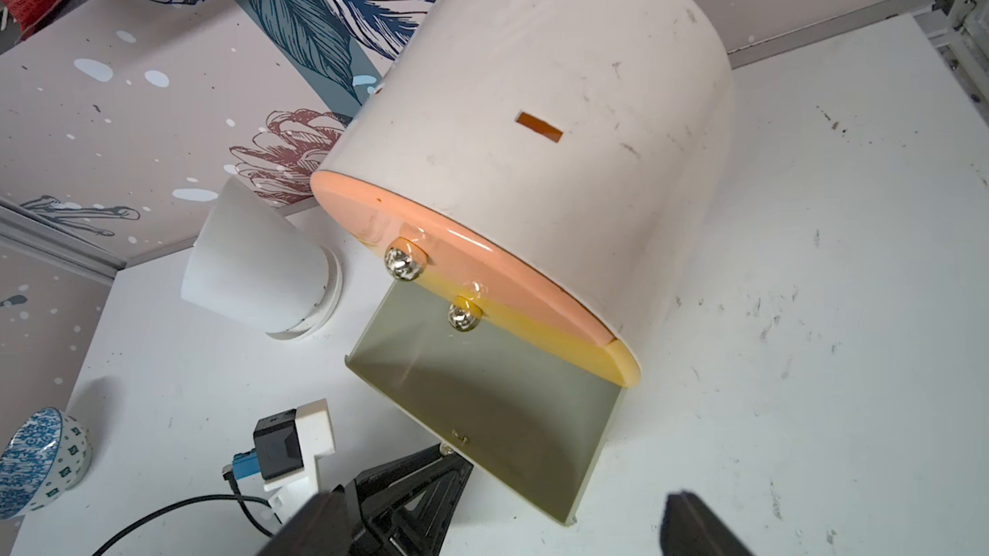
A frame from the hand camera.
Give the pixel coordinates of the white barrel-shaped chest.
(x=549, y=98)
